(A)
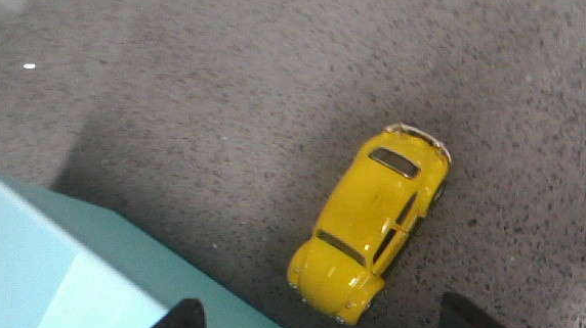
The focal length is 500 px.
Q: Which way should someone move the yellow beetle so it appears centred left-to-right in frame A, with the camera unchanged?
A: Left
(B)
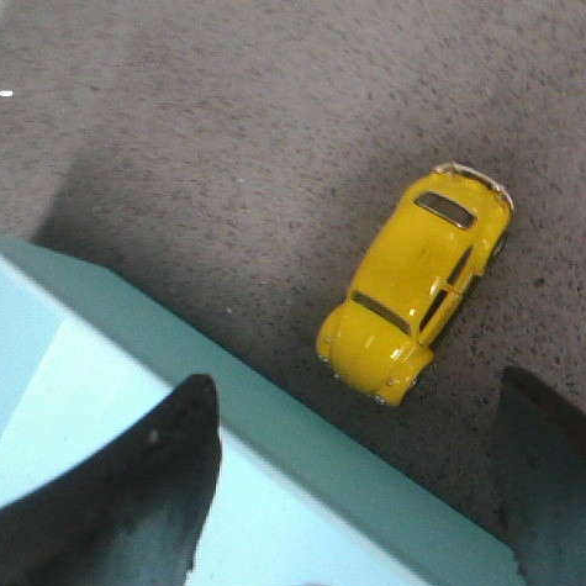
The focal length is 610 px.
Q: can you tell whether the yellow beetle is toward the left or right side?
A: Right
